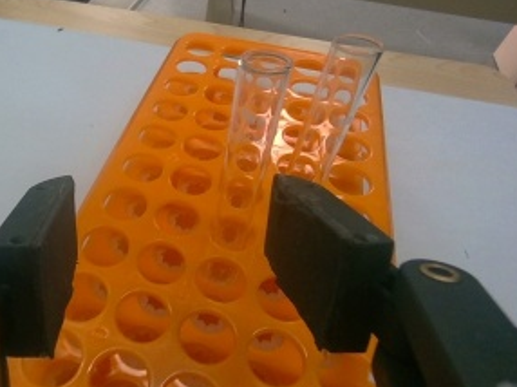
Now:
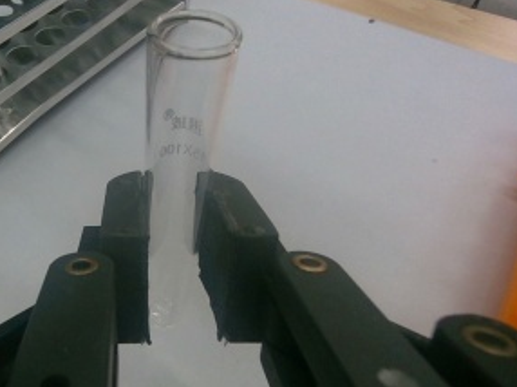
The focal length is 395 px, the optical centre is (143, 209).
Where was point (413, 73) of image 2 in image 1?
[86, 63]
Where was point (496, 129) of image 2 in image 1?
[142, 93]
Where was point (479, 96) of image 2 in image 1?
[134, 72]
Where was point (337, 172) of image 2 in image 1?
[8, 150]
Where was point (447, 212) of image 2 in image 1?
[94, 161]
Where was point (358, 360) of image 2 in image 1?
on the gripper
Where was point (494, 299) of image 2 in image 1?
hidden
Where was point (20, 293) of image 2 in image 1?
out of view
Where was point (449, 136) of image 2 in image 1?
[106, 105]
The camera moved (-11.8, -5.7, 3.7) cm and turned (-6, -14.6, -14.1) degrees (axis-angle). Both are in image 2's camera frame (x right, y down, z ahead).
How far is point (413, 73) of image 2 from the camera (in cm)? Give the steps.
Same point in image 1: (86, 63)
Lens distortion: small
Corrected for the turn = (86, 63) rotated by (6, 14.6, 14.1) degrees = (231, 15)
Shift in x = 231 - 413 = -182 px
Pixels from centre = 231 - 143 = 88 px
Depth = (focal length * move right - pixels from centre * move ahead) / shift = (395 * (-11.8) - 88 * 3.7) / (-182) = (-4661 - 325.6) / (-182) = -4986.6 / (-182) = 27.4 cm
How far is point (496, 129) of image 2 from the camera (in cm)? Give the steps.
Same point in image 1: (142, 93)
Lens distortion: small
Corrected for the turn = (142, 93) rotated by (6, 14.6, 14.1) degrees = (282, 57)
Shift in x = 282 - 496 = -214 px
Pixels from centre = 282 - 143 = 139 px
Depth = (focal length * move right - pixels from centre * move ahead) / shift = (395 * (-11.8) - 139 * 3.7) / (-214) = (-4661 - 514.3) / (-214) = -5175.3 / (-214) = 24.2 cm
